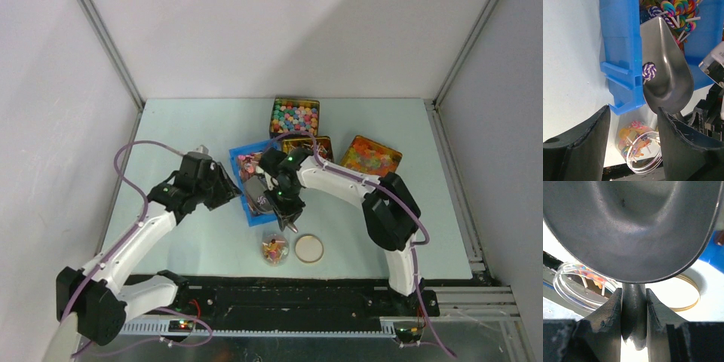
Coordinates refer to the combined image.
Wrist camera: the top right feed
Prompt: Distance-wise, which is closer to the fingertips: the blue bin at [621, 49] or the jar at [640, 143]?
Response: the blue bin

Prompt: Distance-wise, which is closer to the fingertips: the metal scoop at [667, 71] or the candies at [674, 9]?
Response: the metal scoop

